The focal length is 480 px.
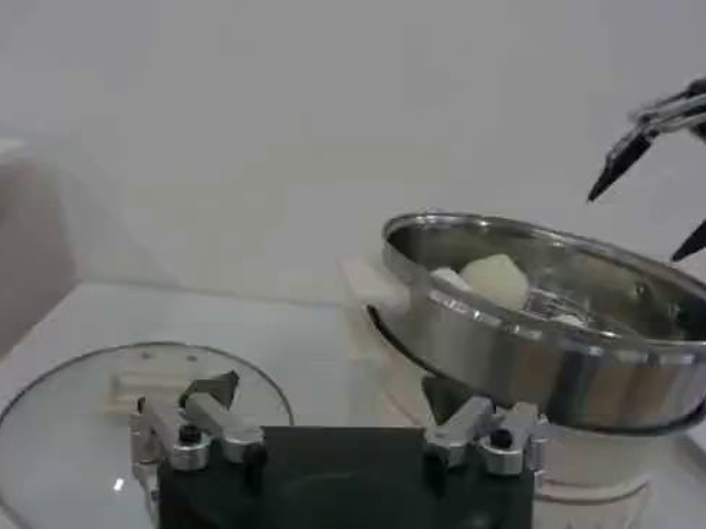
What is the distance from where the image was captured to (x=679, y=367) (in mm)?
317

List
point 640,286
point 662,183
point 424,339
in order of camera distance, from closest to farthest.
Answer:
1. point 424,339
2. point 640,286
3. point 662,183

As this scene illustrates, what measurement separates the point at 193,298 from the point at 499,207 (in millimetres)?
488

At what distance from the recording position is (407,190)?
2.319 ft

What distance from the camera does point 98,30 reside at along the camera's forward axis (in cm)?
58.7

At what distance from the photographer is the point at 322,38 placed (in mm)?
616

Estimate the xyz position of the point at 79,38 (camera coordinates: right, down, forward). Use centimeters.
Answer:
(-35.9, -29.8, 58.9)

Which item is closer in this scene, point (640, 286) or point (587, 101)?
point (640, 286)

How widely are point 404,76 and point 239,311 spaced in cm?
40.9

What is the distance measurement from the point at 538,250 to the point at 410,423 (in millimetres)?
268

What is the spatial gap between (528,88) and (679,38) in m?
0.200

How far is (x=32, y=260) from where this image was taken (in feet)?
2.323

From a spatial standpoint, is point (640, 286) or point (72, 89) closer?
point (640, 286)

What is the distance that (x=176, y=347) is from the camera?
588mm

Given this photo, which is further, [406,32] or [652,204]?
[652,204]

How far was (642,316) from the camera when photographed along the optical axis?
19.60 inches

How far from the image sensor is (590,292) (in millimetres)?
538

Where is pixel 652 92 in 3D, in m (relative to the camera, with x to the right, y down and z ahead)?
(0.407, -0.235, 0.687)

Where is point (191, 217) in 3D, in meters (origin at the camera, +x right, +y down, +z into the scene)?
(-0.245, -0.071, 0.699)

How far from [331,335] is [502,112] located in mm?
393

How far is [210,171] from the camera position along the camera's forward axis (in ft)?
2.209

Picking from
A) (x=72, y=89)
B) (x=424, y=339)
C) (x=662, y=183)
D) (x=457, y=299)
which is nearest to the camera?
(x=457, y=299)

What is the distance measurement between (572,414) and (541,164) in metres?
0.469
